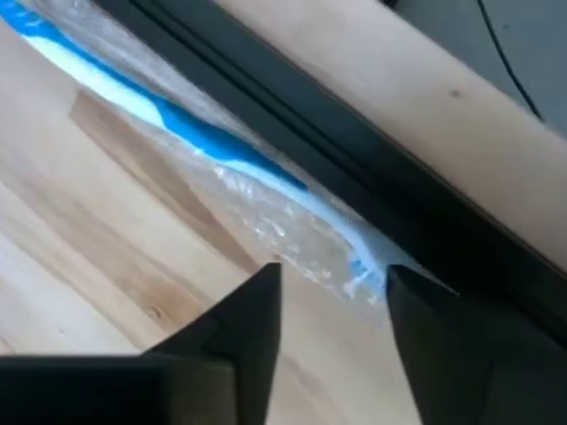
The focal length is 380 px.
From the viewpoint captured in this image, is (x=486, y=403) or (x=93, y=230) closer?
(x=486, y=403)

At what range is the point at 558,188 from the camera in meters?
0.092

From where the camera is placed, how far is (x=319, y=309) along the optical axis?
0.431ft

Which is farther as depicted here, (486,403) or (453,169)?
(453,169)

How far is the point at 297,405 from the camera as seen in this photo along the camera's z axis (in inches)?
5.63

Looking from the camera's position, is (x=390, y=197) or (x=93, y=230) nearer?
(x=390, y=197)

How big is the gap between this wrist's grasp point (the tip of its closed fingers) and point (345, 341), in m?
0.034

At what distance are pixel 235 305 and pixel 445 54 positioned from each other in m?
0.083

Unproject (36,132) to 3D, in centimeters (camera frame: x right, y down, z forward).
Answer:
(-10.1, -3.2, 15.9)

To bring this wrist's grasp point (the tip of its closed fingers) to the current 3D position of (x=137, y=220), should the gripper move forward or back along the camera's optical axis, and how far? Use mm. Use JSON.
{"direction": "forward", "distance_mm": 42}

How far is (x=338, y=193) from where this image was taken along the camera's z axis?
3.98 inches

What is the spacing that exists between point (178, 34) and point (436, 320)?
98mm

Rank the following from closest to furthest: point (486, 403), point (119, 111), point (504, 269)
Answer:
point (486, 403), point (504, 269), point (119, 111)

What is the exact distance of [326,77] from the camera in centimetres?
10.5

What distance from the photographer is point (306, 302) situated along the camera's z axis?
0.434ft

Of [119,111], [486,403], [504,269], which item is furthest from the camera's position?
[119,111]

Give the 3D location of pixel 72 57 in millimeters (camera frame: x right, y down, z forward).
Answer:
(-71, -52, 131)

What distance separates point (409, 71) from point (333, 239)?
5.5 centimetres

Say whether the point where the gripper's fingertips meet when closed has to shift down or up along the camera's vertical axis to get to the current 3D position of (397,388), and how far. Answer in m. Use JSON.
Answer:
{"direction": "down", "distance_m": 0.041}

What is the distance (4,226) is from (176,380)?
0.596ft

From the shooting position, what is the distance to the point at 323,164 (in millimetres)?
101

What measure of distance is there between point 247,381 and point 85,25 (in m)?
0.126

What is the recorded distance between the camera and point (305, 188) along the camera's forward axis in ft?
0.385

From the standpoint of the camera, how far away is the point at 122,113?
143 mm

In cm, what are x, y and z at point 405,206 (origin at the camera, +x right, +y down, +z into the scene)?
(3.1, -0.2, 9.5)

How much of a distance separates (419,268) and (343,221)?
26mm

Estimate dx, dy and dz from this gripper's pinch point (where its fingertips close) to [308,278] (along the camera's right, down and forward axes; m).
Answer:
(-0.006, 0.003, 0.021)
